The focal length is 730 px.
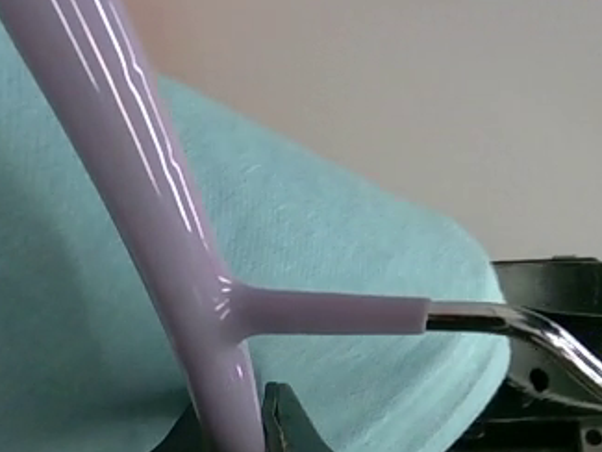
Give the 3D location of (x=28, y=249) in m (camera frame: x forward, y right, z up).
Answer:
(0.143, -0.055, -0.005)

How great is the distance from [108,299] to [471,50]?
57.8cm

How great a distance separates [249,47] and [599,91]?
31.3 centimetres

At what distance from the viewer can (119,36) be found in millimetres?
81

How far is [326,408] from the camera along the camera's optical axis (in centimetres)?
15.7

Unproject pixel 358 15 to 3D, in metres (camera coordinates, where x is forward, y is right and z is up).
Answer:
(0.660, 0.048, 0.181)

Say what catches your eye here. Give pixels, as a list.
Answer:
- lavender hanger [125, 121]

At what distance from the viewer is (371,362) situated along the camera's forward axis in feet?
0.543

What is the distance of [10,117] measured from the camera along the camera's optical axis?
141 millimetres

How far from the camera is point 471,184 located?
28.22 inches

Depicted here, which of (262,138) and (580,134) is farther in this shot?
(580,134)

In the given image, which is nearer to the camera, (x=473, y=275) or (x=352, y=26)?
(x=473, y=275)

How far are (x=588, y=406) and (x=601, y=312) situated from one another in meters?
0.036

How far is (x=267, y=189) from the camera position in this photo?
154 mm

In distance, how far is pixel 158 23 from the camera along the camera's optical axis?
0.674 metres

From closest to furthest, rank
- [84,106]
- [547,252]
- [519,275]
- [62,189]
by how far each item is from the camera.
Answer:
[84,106] < [62,189] < [519,275] < [547,252]

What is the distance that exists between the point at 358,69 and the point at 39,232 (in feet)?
1.848

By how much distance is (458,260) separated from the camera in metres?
0.175
